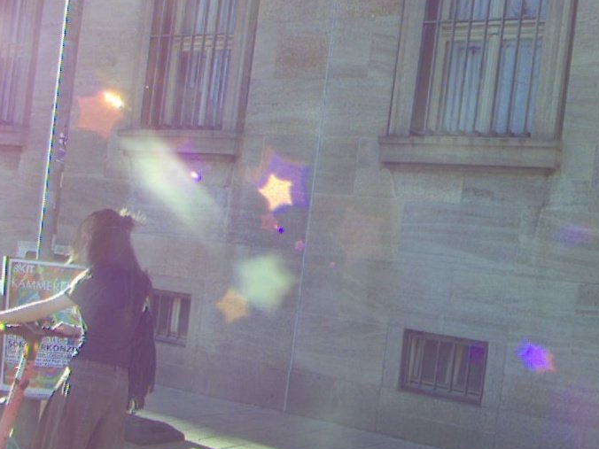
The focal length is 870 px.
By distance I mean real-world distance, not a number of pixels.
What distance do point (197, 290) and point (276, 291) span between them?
1.02 meters

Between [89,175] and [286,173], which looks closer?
[286,173]

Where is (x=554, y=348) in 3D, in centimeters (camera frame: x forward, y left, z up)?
(687, -206, -96)

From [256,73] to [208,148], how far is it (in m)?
0.87

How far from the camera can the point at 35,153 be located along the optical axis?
1088 centimetres

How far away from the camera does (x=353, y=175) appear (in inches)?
323

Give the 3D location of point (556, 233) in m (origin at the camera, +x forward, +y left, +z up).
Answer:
(6.99, -2.10, -0.07)

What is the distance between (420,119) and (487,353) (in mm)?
2150

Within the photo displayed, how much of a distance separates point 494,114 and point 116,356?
4.45 meters

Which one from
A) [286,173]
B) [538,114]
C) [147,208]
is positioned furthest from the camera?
[147,208]

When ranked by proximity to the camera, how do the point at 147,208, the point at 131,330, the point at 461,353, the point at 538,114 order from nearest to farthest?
the point at 131,330, the point at 538,114, the point at 461,353, the point at 147,208

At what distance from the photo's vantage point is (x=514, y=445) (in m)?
6.95

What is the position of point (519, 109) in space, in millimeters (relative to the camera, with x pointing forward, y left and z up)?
(7610, -1931, 967)

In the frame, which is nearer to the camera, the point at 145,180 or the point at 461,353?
the point at 461,353

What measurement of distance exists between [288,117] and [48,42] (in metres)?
3.83

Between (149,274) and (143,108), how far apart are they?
598cm

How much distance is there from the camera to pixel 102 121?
10.3 metres

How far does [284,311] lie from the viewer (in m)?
8.45

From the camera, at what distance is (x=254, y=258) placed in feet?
28.7

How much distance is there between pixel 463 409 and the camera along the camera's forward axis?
23.7ft

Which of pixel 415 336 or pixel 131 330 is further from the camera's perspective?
pixel 415 336

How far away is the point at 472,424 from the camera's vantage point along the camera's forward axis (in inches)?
282

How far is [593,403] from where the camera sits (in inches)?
261
